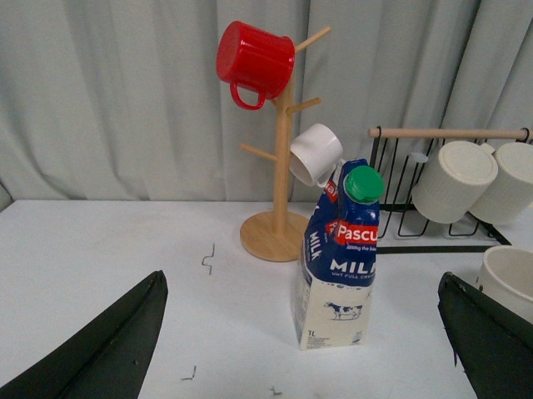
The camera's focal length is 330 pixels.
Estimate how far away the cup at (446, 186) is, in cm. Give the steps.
Physical span ~ 12.7 cm
Edge pixels: (422, 215), (485, 143)
Apparent span = sqrt((485 - 422)**2 + (215 - 143)**2) = 96 px
Depth = focal length * physical span / apparent span = 330 * 12.7 / 96 = 43.7 cm
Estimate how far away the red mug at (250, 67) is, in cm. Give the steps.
Physical span ~ 8.8 cm
Edge pixels: (217, 56), (288, 80)
Apparent span = sqrt((288 - 217)**2 + (80 - 56)**2) = 75 px
Depth = focal length * physical span / apparent span = 330 * 8.8 / 75 = 38.7 cm
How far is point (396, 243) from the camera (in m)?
0.533
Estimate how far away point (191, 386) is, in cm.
32.9
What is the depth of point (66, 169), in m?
0.586
